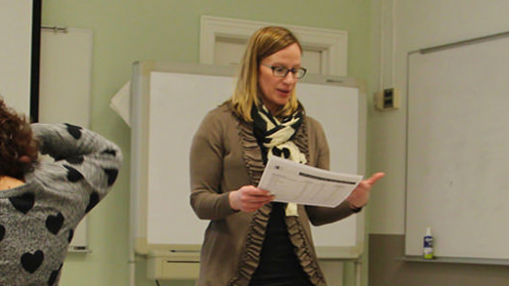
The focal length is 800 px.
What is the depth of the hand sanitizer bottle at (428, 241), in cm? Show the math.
Edge pixels: (428, 227), (428, 259)
Physical size ≈ 18.8 cm
Size in the image = 259 − 227 = 32 px
Distance = focal length × physical size ÷ size in the image = 800 × 18.8 ÷ 32 = 470.0 cm
